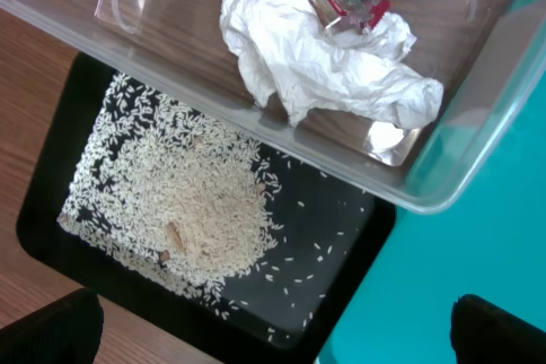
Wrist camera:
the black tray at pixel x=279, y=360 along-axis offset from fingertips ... 5.8 inches
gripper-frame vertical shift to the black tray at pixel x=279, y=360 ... 8.3 inches down
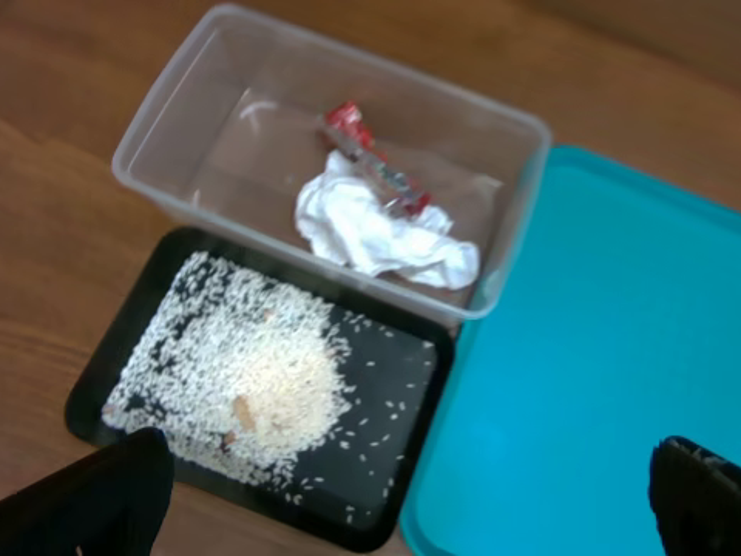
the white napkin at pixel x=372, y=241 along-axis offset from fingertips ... 13.0 inches
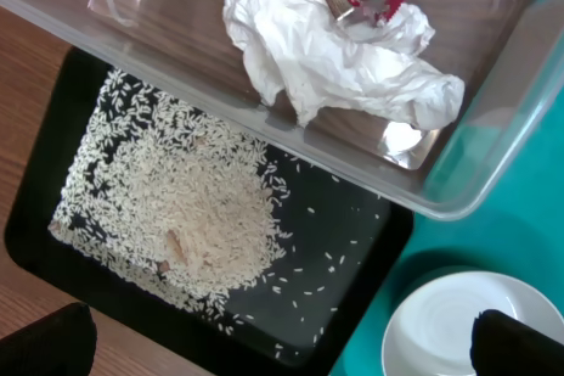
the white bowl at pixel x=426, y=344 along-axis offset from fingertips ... 5.7 inches
